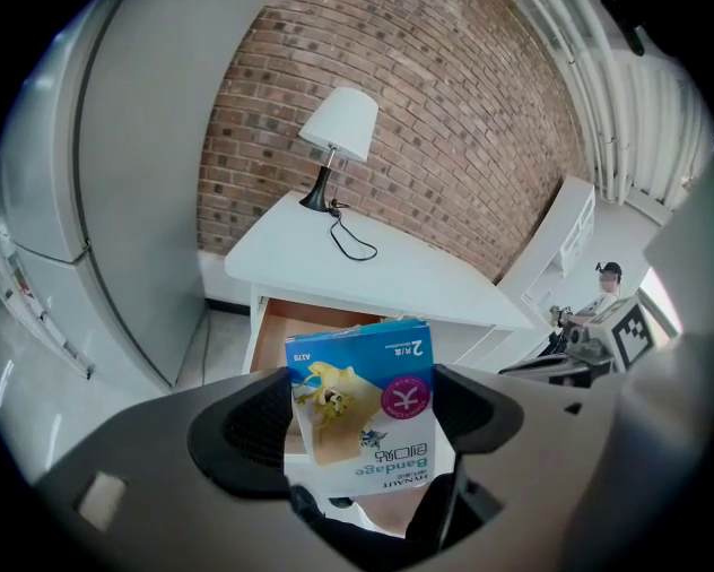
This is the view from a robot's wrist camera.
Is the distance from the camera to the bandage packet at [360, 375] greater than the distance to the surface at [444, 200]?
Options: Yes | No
No

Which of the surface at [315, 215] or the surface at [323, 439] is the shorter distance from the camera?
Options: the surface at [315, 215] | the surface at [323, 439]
the surface at [323, 439]

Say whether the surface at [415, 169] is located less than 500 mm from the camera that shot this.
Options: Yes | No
No

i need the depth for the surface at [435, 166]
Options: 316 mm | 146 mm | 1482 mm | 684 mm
684 mm

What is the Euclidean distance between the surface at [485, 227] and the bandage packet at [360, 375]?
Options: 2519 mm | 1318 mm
1318 mm

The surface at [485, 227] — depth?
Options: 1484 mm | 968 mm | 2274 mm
968 mm

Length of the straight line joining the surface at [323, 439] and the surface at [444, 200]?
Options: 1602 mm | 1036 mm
1036 mm

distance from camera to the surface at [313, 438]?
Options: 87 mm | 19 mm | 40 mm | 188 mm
87 mm

